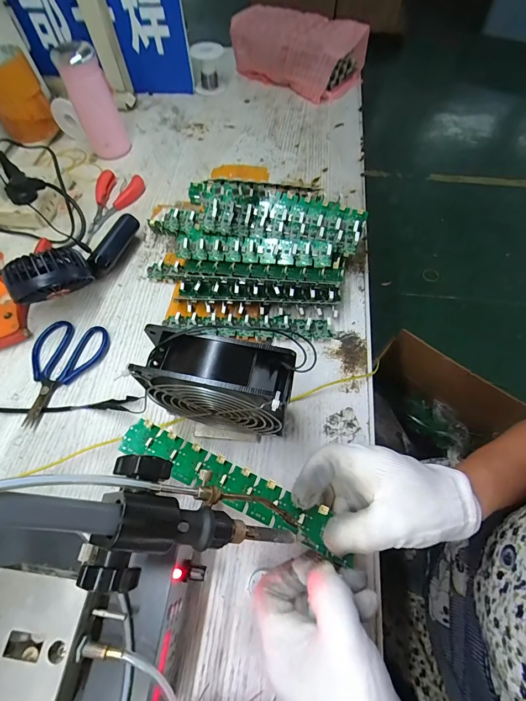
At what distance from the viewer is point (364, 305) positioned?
16.07 inches

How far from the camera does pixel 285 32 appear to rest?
0.562 meters

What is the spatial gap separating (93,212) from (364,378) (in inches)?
17.63

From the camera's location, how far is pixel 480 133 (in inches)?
80.29

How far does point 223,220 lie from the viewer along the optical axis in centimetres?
40.8

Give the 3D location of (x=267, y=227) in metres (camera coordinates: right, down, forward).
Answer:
(0.005, -0.150, 0.402)

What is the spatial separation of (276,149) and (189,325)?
365mm

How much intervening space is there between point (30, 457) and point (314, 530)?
28.8cm

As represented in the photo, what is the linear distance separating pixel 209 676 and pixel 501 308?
135.8 centimetres

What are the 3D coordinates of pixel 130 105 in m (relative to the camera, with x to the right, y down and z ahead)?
(-0.248, -0.460, 0.618)

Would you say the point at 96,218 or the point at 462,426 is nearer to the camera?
the point at 96,218

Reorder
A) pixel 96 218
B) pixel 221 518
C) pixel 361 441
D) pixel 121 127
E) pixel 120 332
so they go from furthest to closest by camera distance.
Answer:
pixel 121 127 > pixel 96 218 > pixel 120 332 > pixel 361 441 > pixel 221 518

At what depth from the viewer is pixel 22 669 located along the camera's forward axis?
184mm

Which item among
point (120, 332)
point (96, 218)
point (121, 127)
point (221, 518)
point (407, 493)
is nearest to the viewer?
point (221, 518)

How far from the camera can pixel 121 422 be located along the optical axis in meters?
0.343

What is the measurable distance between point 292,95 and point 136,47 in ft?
0.937

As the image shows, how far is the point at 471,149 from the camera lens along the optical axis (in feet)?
6.640

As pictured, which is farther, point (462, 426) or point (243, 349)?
point (462, 426)

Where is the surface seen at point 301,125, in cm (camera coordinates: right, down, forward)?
(6.8, -39.5, 57.8)

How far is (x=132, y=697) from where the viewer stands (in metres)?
0.201

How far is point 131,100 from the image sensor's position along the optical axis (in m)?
0.619

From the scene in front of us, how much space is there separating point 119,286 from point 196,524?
34.4cm

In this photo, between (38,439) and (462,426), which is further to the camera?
(462,426)
